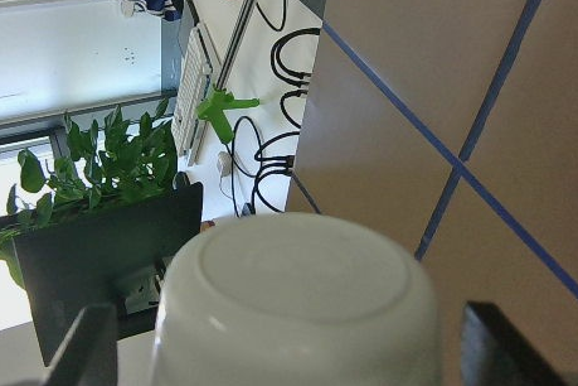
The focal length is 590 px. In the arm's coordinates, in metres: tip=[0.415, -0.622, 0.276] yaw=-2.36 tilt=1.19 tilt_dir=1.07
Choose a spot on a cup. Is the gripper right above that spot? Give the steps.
Cup: at (289, 322)
Spot straight below the gripper: right of the picture
Offset right in the picture ≈ 0.042 m (measured parallel to the ground, though from here the point appears left of the landing spot)
Offset up in the picture ≈ 0.040 m
Picture right, in the arm's axes = (cos(yaw), sin(yaw)) = (cos(-2.36), sin(-2.36)) = (-0.710, -0.704)
Picture up, in the arm's axes = (-sin(yaw), cos(yaw)) = (0.704, -0.710)
Move = offset right * picture right + offset up * picture up = 0.042 * (-0.710, -0.704) + 0.040 * (0.704, -0.710) = (-0.002, -0.058) m
New position = tip + move = (0.415, -0.622) + (-0.002, -0.058) = (0.413, -0.680) m
Length of the move = sqrt((-0.002)^2 + (-0.058)^2) = 0.058 m
Lined up (within 0.02 m)? 0.058 >= 0.02, so no
